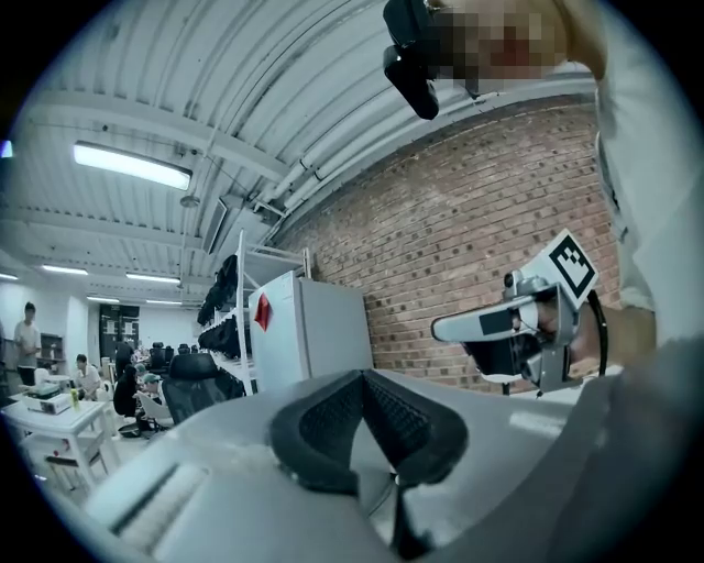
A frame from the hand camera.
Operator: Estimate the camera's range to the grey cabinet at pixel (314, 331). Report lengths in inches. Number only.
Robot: 27.6
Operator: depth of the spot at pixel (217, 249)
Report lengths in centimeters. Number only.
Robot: 235.1
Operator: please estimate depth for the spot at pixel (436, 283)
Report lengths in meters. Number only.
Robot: 0.902
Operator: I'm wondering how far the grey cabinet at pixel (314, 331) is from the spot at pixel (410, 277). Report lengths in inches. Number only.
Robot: 25.7
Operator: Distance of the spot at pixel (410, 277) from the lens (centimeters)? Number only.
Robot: 99.7
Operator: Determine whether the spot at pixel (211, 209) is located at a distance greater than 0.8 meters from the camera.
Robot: yes
